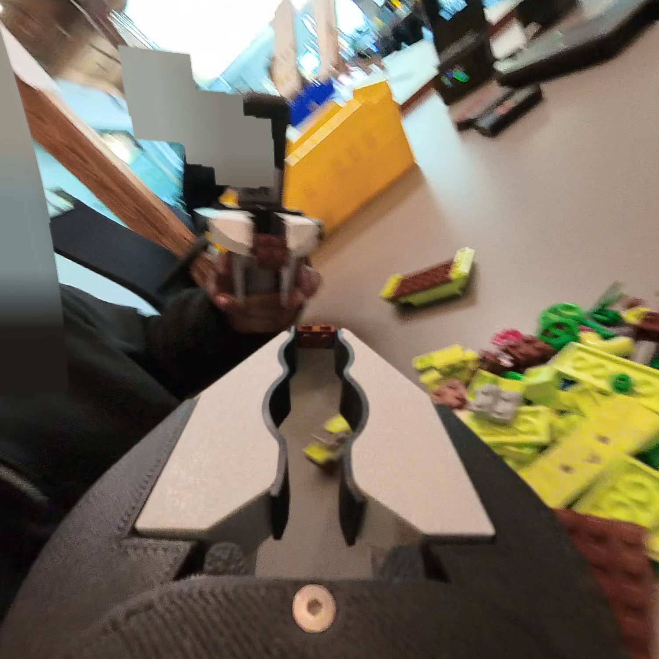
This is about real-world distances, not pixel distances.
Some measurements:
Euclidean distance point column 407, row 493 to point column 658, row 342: 14.3 centimetres
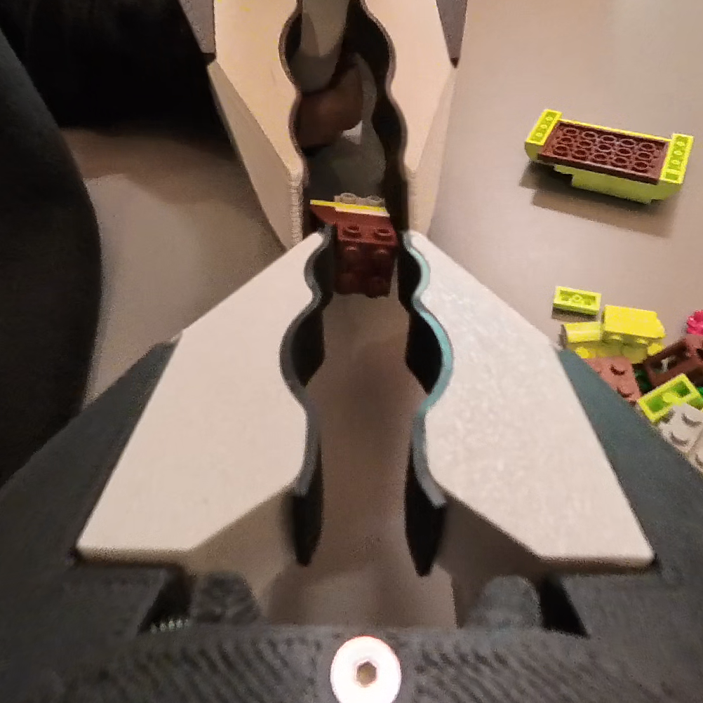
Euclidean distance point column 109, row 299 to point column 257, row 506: 20.6 centimetres
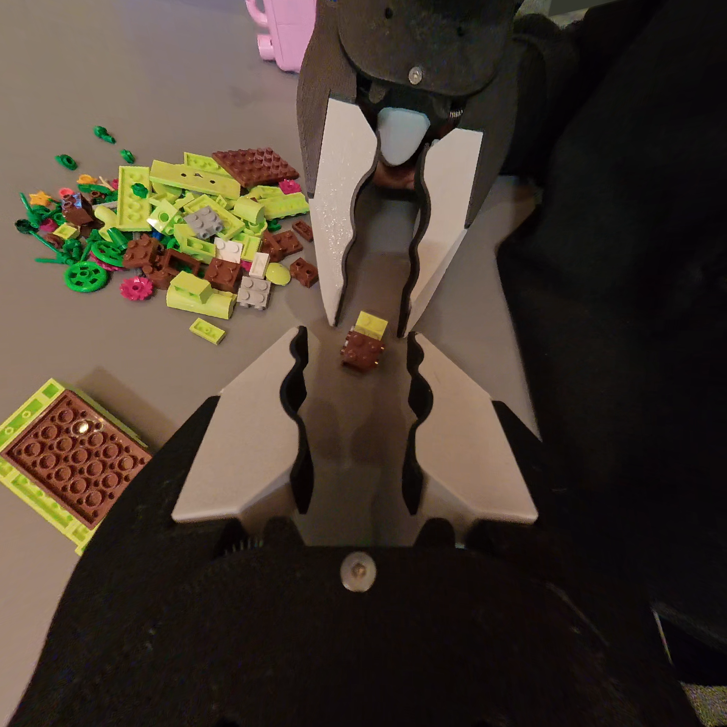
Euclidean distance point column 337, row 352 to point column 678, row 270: 17.6 centimetres
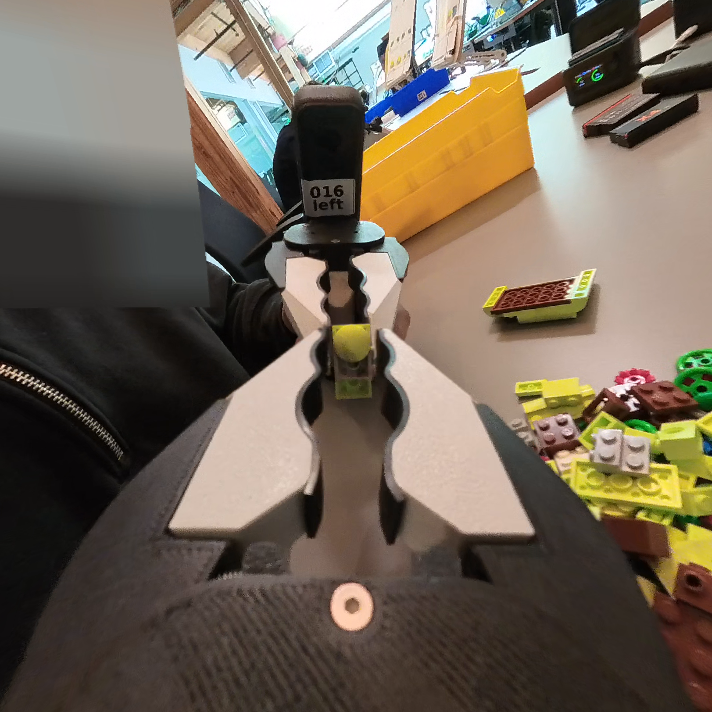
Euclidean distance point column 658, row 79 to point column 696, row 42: 15.0 centimetres
